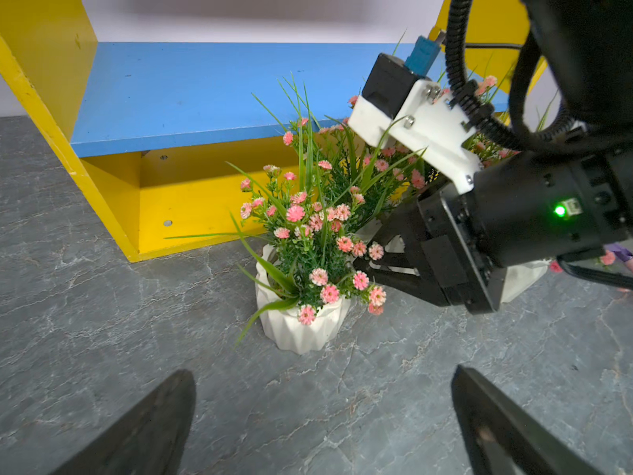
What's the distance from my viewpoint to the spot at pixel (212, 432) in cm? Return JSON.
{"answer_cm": 22}
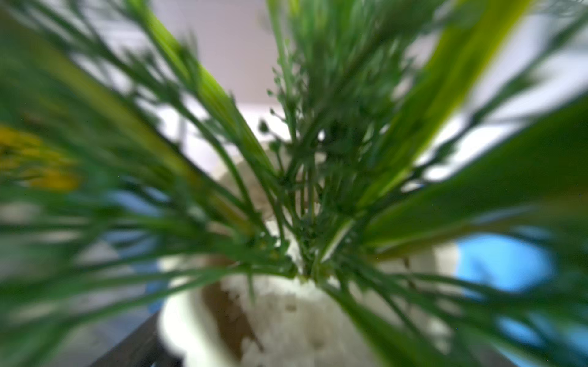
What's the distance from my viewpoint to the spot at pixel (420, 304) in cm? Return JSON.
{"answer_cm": 8}
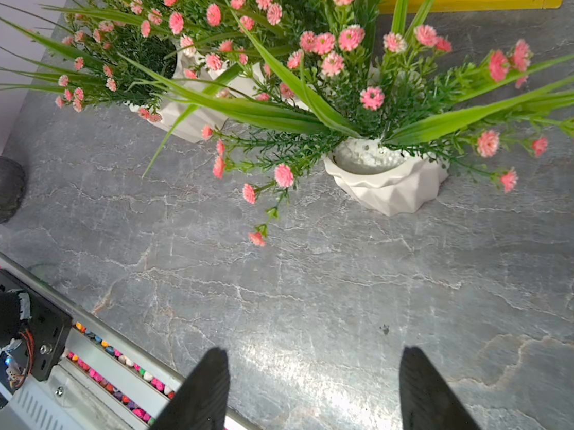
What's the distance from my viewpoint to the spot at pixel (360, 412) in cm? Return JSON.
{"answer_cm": 28}
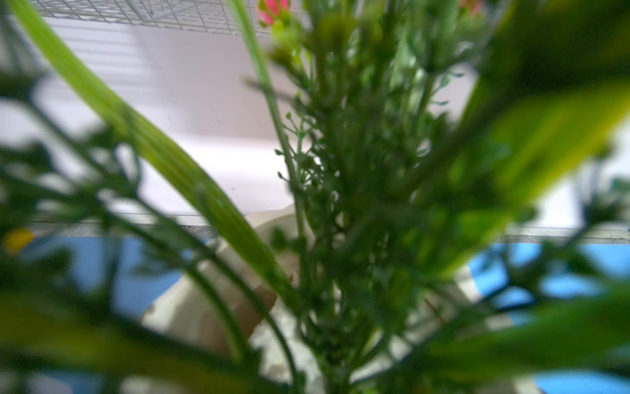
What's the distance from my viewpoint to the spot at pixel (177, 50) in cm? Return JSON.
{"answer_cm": 26}
